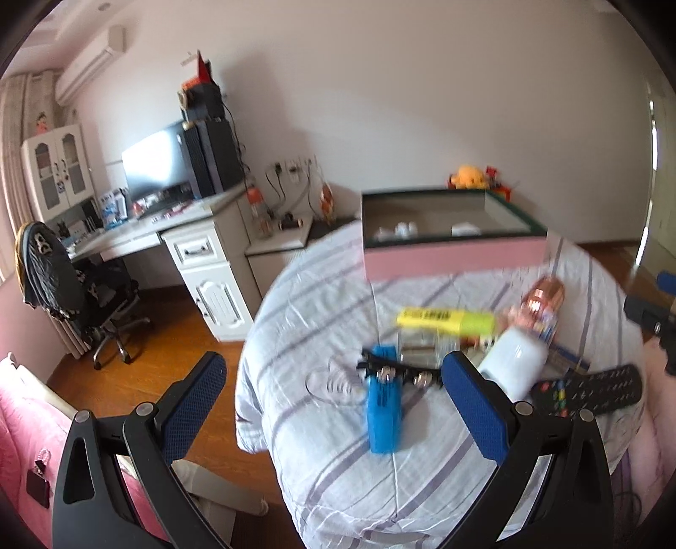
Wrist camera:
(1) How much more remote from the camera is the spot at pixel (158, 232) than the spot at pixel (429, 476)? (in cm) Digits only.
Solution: 84.0
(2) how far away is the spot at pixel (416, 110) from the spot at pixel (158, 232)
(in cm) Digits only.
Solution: 141.1
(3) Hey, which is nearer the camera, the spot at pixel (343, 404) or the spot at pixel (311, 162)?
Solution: spot at pixel (343, 404)
